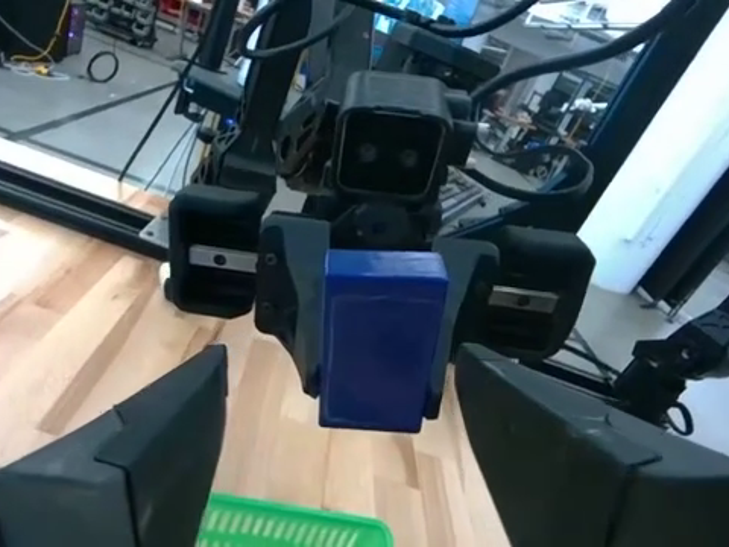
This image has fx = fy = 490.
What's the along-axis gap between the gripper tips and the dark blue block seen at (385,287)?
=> 3.1 centimeters in the pointing direction.
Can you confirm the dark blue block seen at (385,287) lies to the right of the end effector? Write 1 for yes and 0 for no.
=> 1
